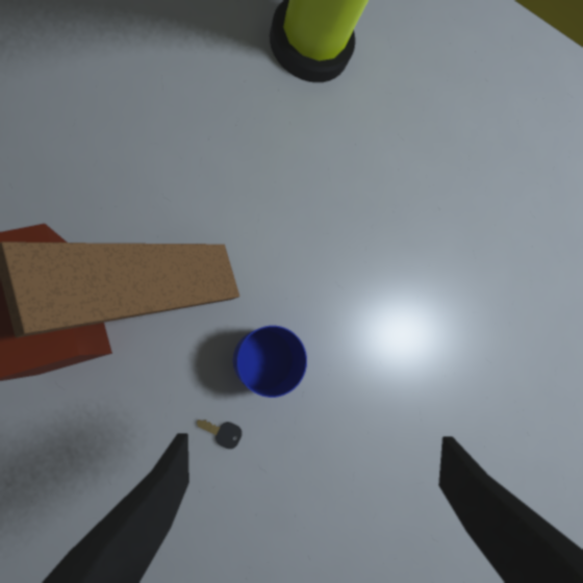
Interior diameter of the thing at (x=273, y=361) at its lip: 0.06 metres
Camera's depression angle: 74 deg
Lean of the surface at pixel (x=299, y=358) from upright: 1 deg
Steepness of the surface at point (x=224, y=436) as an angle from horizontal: 0 deg
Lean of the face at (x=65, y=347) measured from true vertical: 90 deg
